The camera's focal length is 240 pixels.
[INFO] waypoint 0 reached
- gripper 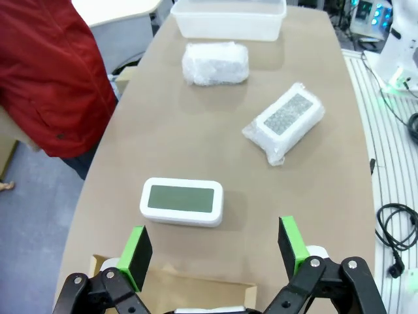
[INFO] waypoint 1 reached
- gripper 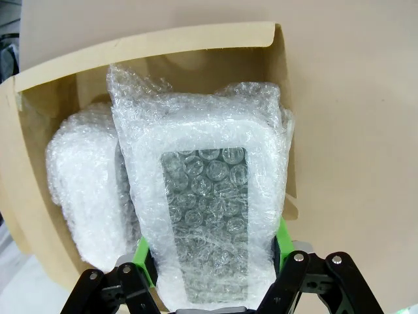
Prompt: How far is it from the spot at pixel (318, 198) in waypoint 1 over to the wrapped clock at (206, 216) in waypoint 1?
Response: About 173 millimeters apart.

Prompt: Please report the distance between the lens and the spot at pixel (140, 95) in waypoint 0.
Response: 569 millimeters, roughly.

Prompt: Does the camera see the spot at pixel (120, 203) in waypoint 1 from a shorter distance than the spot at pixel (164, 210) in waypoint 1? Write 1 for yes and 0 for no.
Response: 0

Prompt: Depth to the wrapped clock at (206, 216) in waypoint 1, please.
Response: Approximately 112 millimeters.

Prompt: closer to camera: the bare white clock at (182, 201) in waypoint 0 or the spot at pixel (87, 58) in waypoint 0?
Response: The bare white clock at (182, 201) in waypoint 0 is closest.

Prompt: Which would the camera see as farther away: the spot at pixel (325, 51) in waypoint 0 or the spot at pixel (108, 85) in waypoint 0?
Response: Farther: the spot at pixel (108, 85) in waypoint 0

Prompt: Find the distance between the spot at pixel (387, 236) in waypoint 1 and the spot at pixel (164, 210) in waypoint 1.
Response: Somewhere around 314 millimeters.

